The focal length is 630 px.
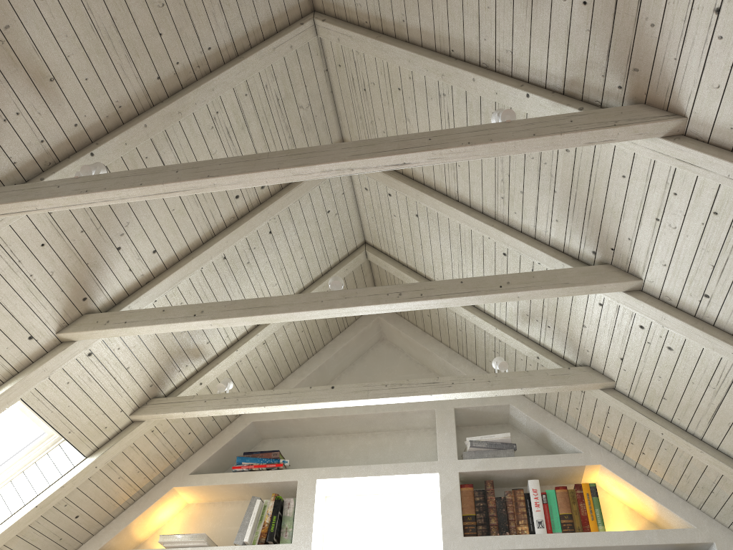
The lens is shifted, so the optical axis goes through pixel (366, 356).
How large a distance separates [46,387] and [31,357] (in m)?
0.16

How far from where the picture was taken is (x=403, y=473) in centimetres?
305

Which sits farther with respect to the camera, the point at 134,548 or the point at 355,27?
the point at 134,548

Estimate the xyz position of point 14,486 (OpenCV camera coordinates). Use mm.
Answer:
(-1552, 572, 2777)

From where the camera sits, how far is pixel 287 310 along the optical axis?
88.6 inches

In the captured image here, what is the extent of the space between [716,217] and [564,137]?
0.49m

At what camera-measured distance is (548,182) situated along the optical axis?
210 centimetres

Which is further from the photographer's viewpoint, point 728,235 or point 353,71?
point 353,71

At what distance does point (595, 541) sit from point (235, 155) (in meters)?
2.20

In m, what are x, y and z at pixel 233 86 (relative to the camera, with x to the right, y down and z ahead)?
(-0.48, -0.98, 2.28)

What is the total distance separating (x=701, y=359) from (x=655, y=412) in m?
0.43

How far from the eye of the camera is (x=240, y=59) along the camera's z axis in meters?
2.26

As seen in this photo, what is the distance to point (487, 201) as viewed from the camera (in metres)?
2.39

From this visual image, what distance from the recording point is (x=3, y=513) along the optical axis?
270 centimetres

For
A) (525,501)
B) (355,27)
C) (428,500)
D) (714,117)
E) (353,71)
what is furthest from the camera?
(428,500)

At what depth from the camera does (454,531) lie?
2.84 meters

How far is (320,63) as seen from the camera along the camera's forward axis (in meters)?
2.54

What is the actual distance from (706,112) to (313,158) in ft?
3.30

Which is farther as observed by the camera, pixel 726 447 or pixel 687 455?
pixel 687 455

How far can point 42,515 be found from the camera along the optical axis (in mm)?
2813

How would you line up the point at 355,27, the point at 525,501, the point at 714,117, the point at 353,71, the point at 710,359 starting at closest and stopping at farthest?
1. the point at 714,117
2. the point at 710,359
3. the point at 355,27
4. the point at 353,71
5. the point at 525,501

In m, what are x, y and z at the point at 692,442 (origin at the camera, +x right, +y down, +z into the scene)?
(1.24, 0.33, 2.40)

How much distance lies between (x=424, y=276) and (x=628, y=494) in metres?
1.40
